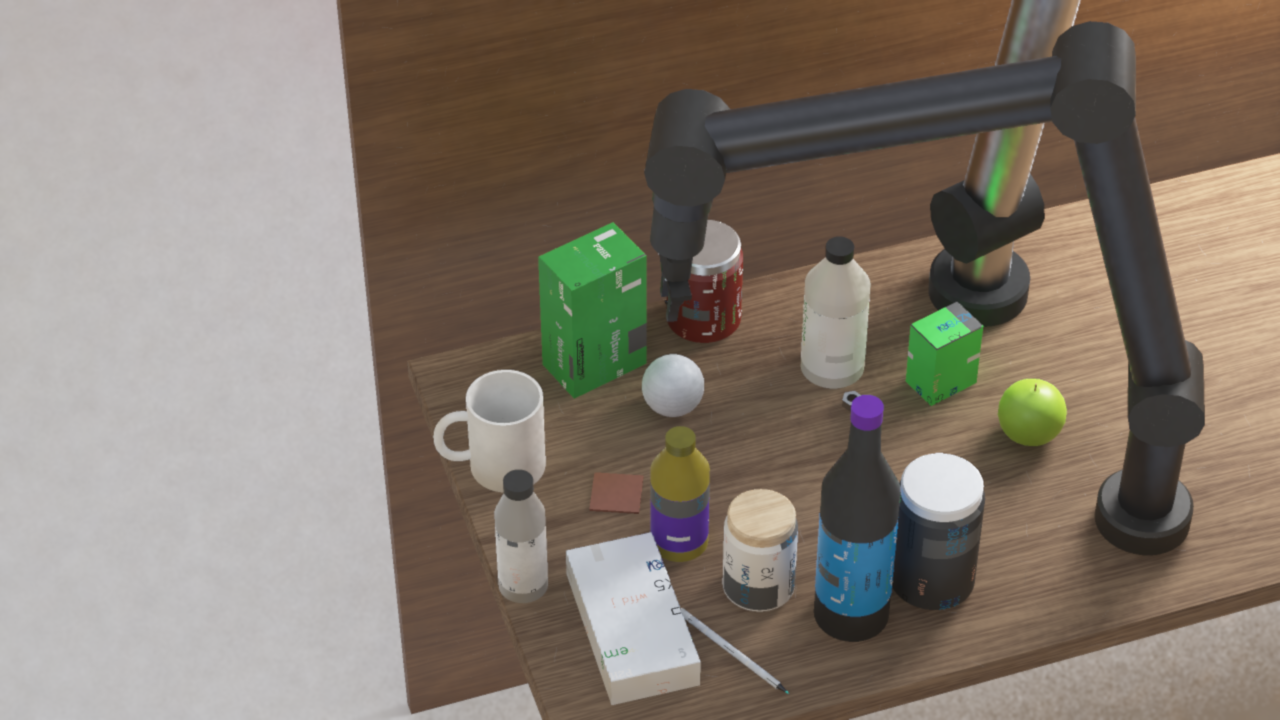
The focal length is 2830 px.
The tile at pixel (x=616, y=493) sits 2.96 m from the camera.
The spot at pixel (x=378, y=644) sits 3.83 m from the camera.
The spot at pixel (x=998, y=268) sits 3.10 m from the camera.
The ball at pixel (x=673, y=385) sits 2.99 m from the camera.
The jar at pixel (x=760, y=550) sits 2.78 m from the camera.
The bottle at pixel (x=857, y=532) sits 2.70 m from the camera.
